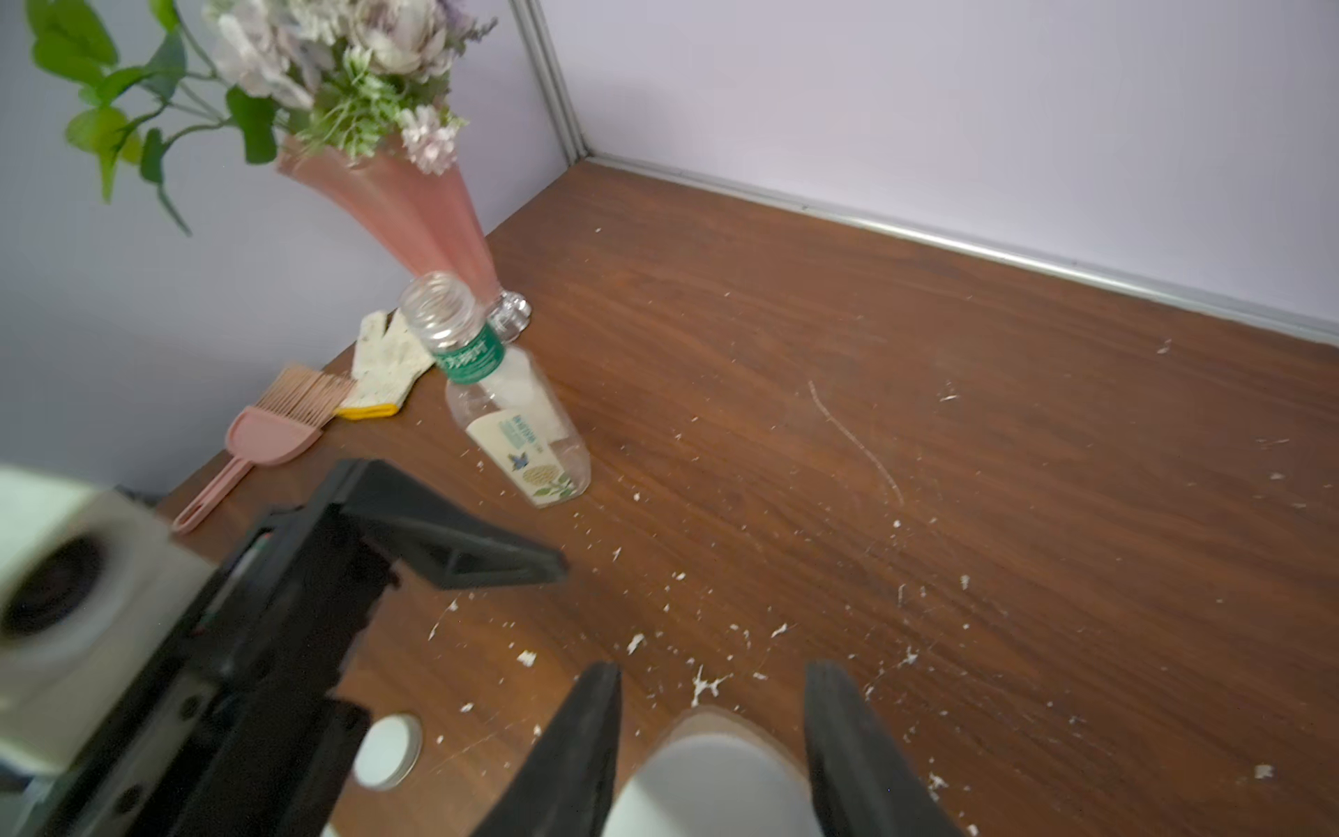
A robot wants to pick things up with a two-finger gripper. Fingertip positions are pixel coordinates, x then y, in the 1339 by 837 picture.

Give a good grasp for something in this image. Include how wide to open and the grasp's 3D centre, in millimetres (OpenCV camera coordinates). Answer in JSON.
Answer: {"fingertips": [[415, 370], [506, 317]], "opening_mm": 63, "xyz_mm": [-147, -47, 298]}

